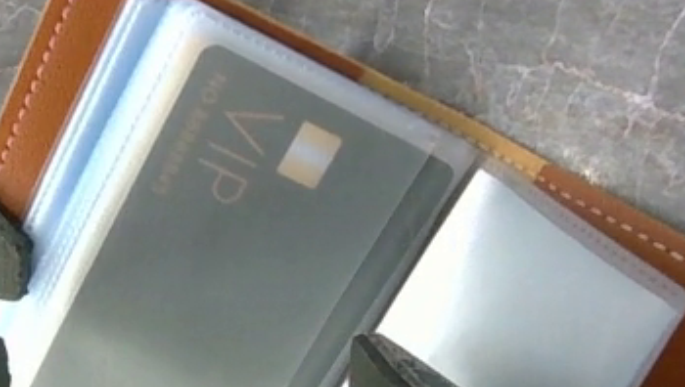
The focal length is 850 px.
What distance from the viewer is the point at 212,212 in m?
0.154

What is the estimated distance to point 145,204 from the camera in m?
0.150

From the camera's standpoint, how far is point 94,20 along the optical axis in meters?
0.149

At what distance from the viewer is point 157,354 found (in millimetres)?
160

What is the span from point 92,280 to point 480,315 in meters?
0.070

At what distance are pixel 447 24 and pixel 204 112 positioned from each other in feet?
0.196

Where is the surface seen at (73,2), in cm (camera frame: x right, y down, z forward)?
(-4.8, -3.4, 14.8)

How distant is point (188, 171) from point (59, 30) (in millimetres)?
35

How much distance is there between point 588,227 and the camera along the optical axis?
0.150 m

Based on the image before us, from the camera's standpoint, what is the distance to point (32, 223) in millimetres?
153

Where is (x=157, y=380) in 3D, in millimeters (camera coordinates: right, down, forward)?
(-36, 37, 162)

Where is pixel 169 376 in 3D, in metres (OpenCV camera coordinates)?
(-0.034, 0.036, 0.162)

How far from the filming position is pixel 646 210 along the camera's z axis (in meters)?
0.158

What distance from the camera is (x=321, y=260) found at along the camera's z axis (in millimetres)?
161

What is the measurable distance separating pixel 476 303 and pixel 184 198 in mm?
54

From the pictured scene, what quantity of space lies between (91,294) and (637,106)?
10.4 cm

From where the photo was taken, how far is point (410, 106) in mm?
173
